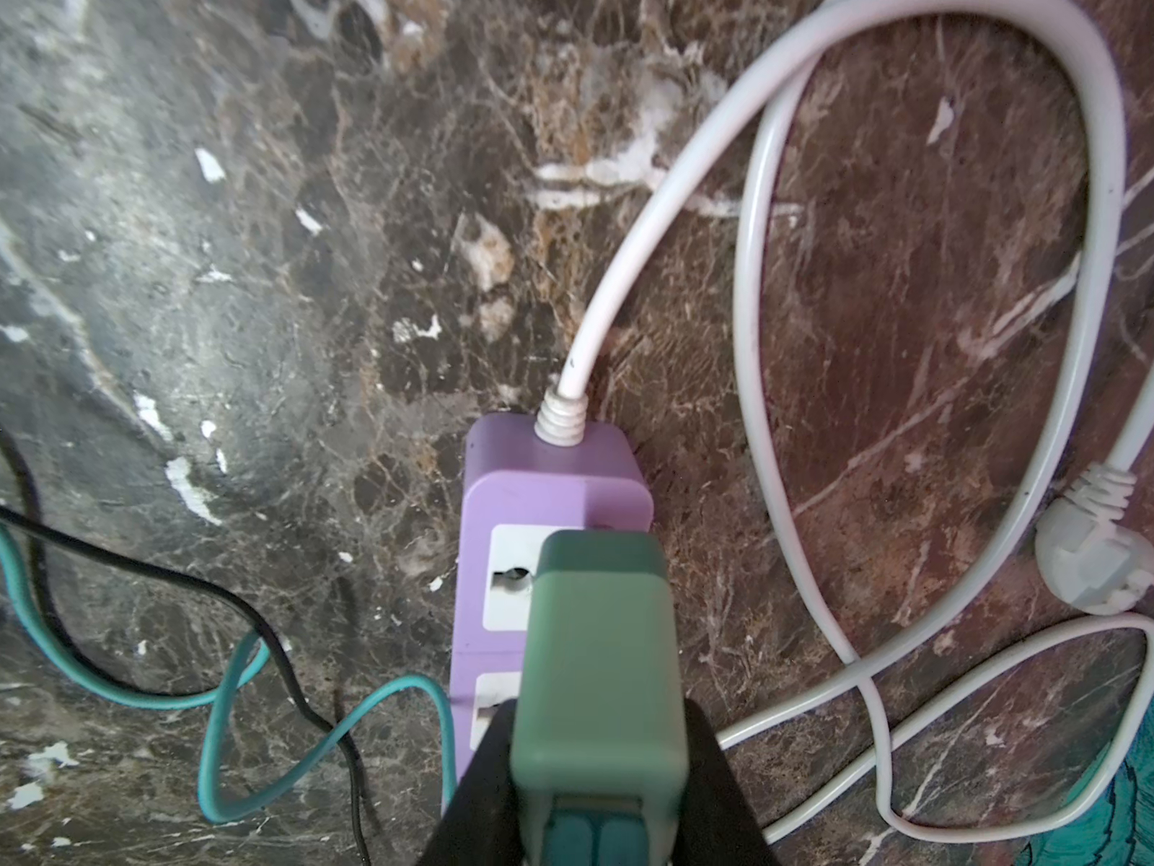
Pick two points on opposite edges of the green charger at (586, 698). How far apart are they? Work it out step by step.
Actual size ~ 2.6 cm
Edges: (518, 698), (681, 698)
Size in the image = 681 - 518 = 163 px
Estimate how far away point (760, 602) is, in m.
0.196
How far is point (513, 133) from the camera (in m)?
0.111
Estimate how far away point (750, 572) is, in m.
0.187
